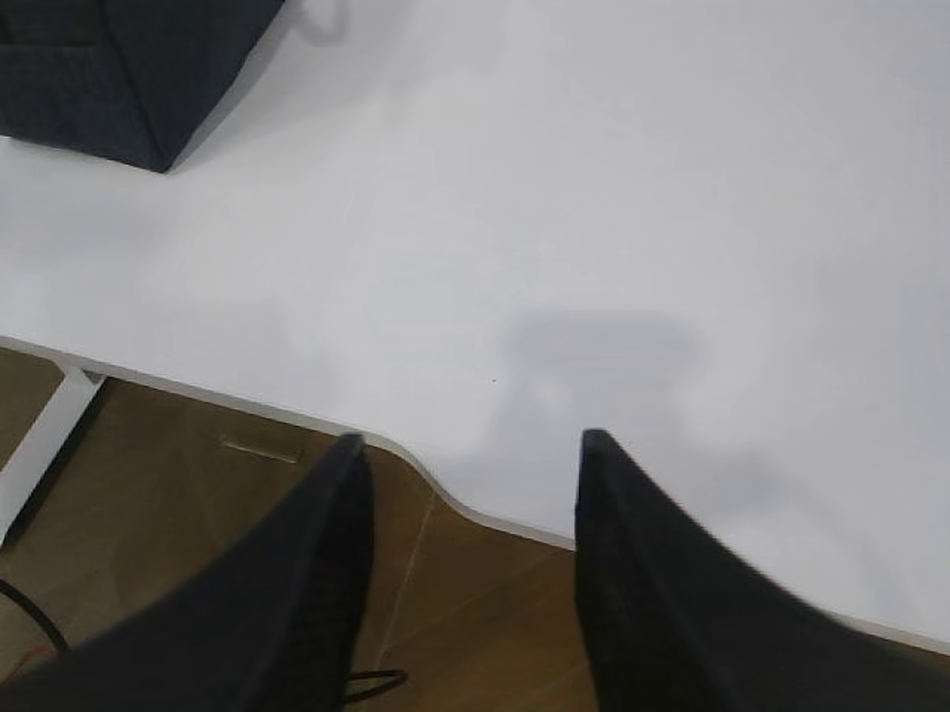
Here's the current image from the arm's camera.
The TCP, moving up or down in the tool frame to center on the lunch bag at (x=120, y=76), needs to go 3.4 cm up.
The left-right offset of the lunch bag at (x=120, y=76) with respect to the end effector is 18.0 cm to the left.
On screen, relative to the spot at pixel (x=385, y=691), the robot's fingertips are higher.
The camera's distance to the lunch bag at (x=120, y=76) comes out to 39.1 cm.
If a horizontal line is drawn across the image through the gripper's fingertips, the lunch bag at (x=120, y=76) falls above it.
